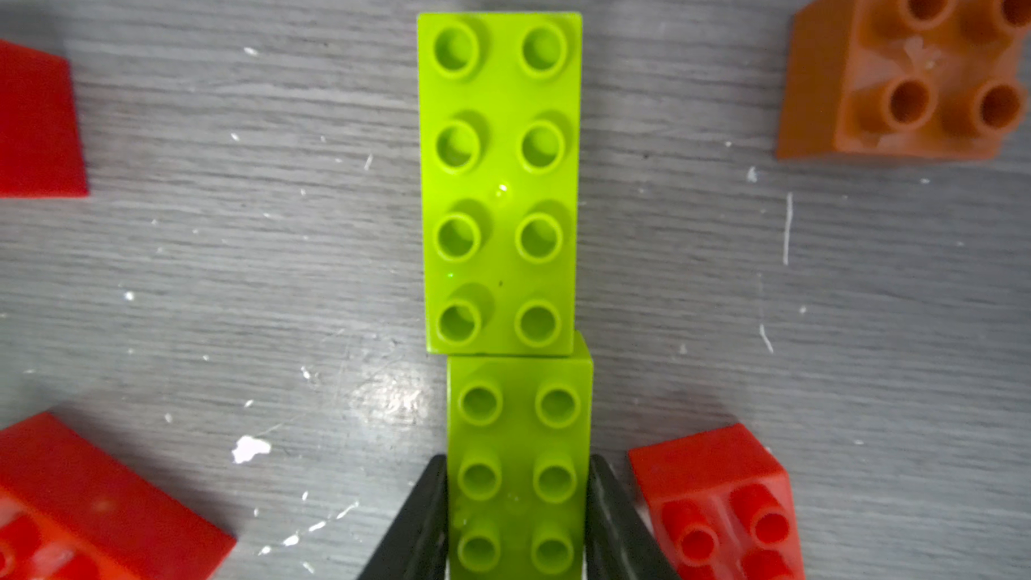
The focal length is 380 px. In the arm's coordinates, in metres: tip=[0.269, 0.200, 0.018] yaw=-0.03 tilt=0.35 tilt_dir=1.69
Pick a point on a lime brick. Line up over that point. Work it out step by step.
Lime brick: pixel (517, 442)
Going straight down, the gripper lands at: (526, 472)
Error right in the picture ≈ -0.001 m
Error up in the picture ≈ 0.016 m
Picture right, in the arm's axes = (cos(yaw), sin(yaw)) = (cos(-0.03), sin(-0.03)) = (1.000, -0.030)
Picture up, in the arm's axes = (-sin(yaw), cos(yaw)) = (0.030, 1.000)
Move = error right × picture right + error up × picture up = -0.001 × (1.000, -0.030) + 0.016 × (0.030, 1.000) = (-0.001, 0.016) m
Goal = tip + move = (0.269, 0.200) + (-0.001, 0.016) = (0.268, 0.216) m
Length of the move = √((-0.001)² + 0.016²) = 0.016 m
Lined up already (within 0.02 m)? 0.016 < 0.02, so yes
